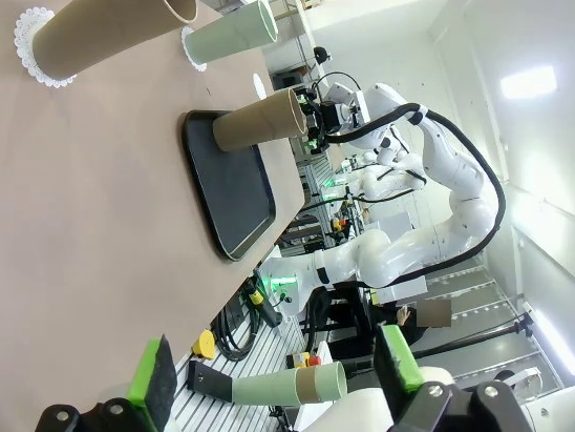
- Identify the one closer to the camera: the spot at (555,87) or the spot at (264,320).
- the spot at (264,320)
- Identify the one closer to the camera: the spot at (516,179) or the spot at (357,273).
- the spot at (357,273)
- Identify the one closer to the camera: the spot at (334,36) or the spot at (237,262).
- the spot at (237,262)
